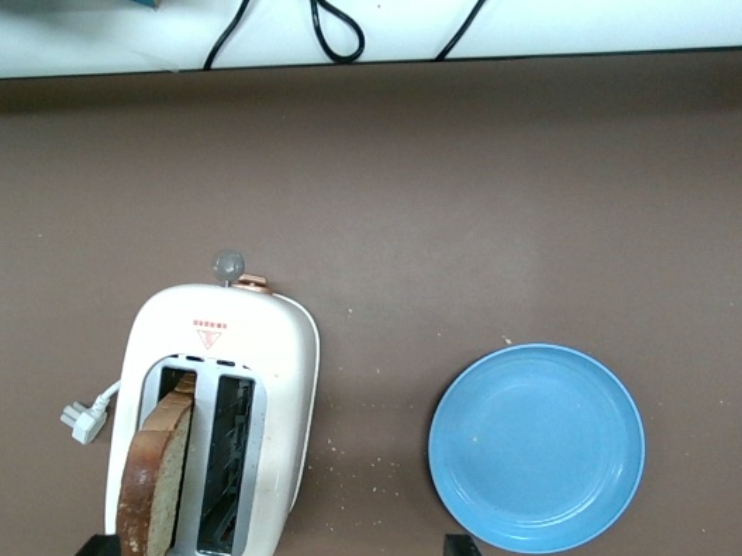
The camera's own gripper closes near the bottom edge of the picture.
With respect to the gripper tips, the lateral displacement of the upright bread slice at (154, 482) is 8.3 cm to the left.
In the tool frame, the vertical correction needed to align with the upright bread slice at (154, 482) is 3.1 cm down.
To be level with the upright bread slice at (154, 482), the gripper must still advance 14.2 cm.
